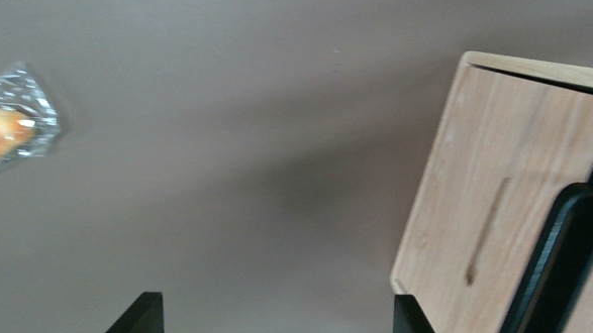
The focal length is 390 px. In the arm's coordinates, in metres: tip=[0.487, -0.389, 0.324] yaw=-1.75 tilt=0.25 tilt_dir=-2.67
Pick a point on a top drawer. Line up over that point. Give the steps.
Top drawer: at (523, 241)
Where the gripper would land: (250, 102)
Gap right in the picture ≈ 0.225 m
Gap up in the picture ≈ -0.087 m
Picture right, in the arm's axes = (cos(yaw), sin(yaw)) = (cos(-1.75), sin(-1.75)) = (-0.178, -0.984)
Picture up, in the arm's axes = (-sin(yaw), cos(yaw)) = (0.984, -0.178)
Move = gap right * picture right + gap up * picture up = 0.225 * (-0.178, -0.984) + (-0.087) * (0.984, -0.178) = (-0.126, -0.206) m
Goal = tip + move = (0.487, -0.389) + (-0.126, -0.206) = (0.361, -0.595) m
Length of the move = sqrt((-0.126)^2 + (-0.206)^2) = 0.241 m
Lined up before the move (within 0.02 m)? 0.241 >= 0.02, so no
